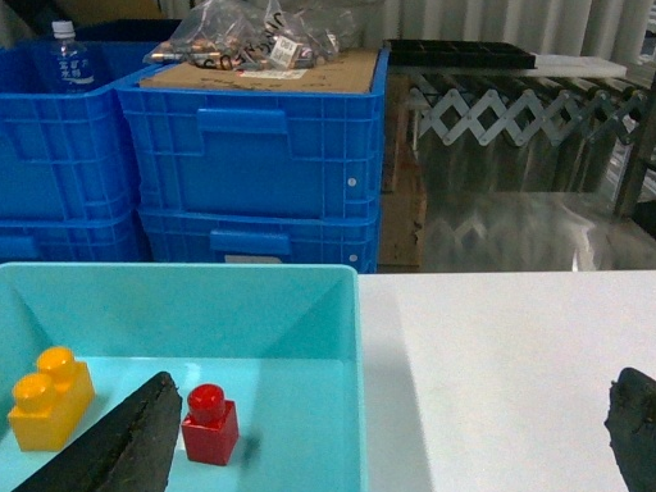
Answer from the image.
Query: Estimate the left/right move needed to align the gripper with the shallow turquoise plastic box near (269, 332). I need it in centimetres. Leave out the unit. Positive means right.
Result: -7.9
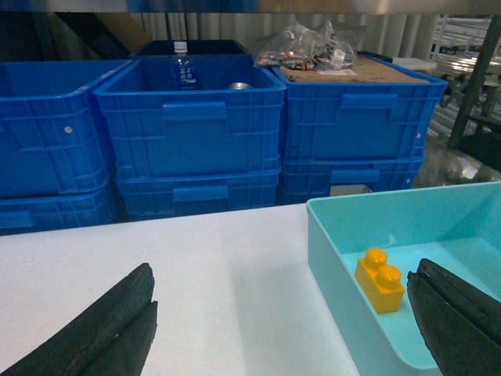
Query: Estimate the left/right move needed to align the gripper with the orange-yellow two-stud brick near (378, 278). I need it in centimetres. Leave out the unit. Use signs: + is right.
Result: 13.2
